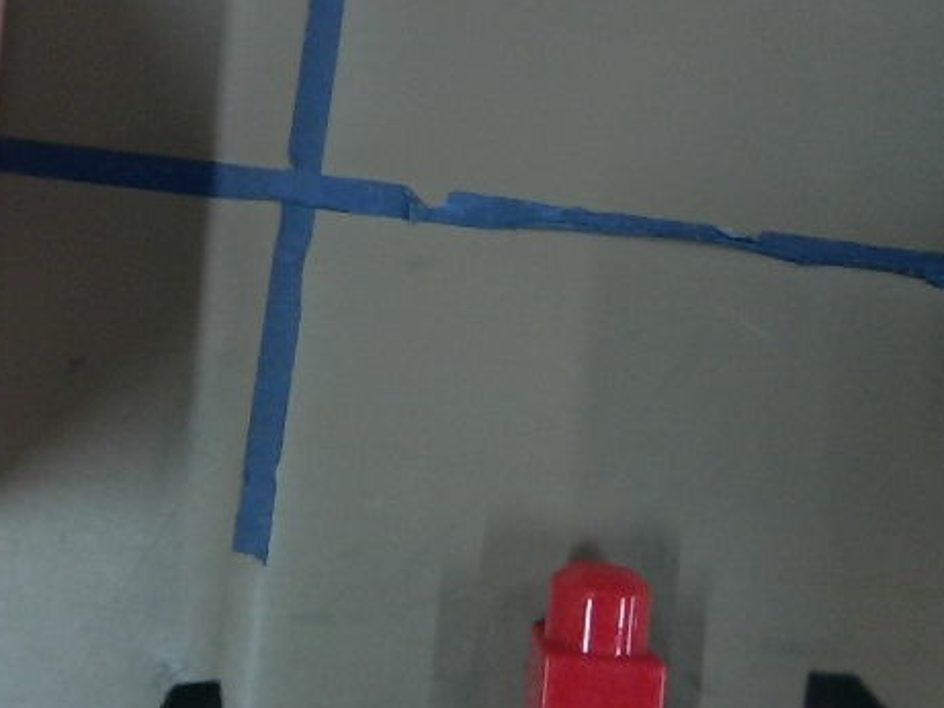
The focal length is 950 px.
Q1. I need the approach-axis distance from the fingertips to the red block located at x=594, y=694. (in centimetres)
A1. 7.4 cm or so.

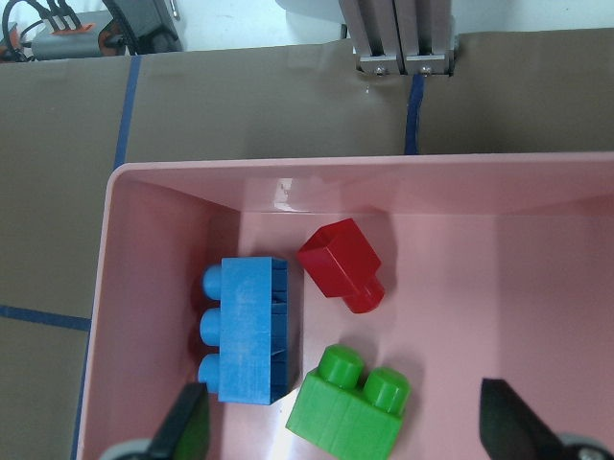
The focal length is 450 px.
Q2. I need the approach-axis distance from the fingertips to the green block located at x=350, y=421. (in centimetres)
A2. 9.8 cm or so.

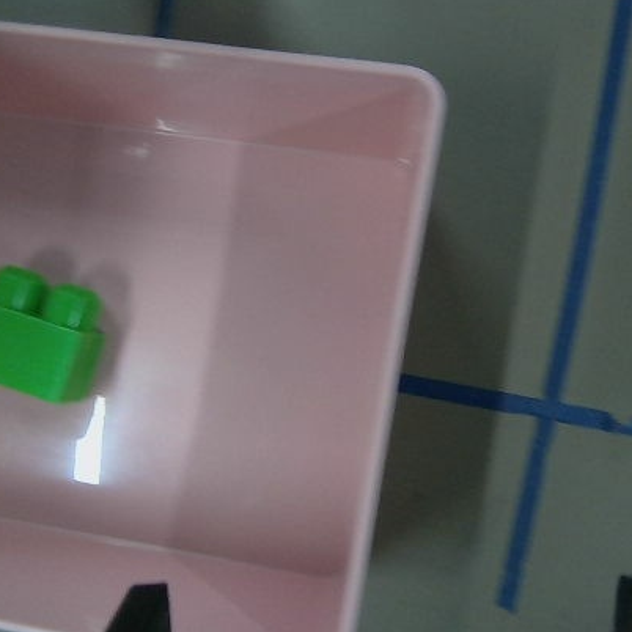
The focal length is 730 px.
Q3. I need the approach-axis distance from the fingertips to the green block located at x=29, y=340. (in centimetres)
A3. 20.3 cm or so.

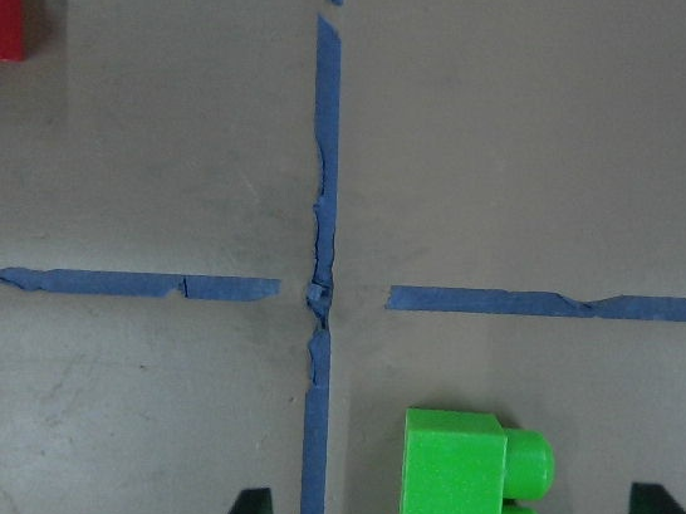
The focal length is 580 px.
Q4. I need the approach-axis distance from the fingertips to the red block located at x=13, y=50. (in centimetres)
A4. 8.9 cm or so.

